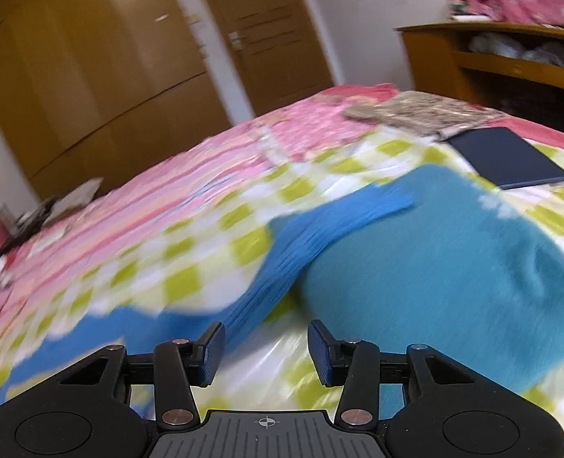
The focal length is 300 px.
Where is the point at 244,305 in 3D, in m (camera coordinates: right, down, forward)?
(-0.037, 0.075, 0.292)

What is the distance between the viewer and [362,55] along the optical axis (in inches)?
91.18

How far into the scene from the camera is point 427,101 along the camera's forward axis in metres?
0.796

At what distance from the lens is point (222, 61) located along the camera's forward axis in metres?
2.369

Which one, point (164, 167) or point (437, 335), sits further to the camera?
point (164, 167)

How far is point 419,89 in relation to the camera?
52.23 inches

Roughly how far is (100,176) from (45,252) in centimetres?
131.2

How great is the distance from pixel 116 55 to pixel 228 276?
215.3 centimetres

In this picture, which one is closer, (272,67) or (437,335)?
(437,335)

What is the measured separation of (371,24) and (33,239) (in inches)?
104.93

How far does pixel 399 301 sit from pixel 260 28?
115.25 inches

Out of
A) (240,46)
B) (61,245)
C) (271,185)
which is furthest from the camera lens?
(240,46)

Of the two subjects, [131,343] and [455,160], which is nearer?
[131,343]

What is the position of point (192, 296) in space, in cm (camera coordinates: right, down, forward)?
(-11.9, 8.9, 39.0)

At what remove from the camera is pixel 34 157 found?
1758mm

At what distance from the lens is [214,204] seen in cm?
63.3

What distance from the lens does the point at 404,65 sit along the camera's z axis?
1907mm

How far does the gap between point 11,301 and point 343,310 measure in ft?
3.486

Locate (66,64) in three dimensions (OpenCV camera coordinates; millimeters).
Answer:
(-1530, -1247, 1571)

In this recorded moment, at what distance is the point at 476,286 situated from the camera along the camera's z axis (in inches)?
7.47

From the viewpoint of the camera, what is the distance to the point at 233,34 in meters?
2.347

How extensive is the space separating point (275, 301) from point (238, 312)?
0.039m

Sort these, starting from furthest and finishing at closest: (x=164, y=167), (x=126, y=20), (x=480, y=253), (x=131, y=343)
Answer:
(x=126, y=20) → (x=164, y=167) → (x=131, y=343) → (x=480, y=253)
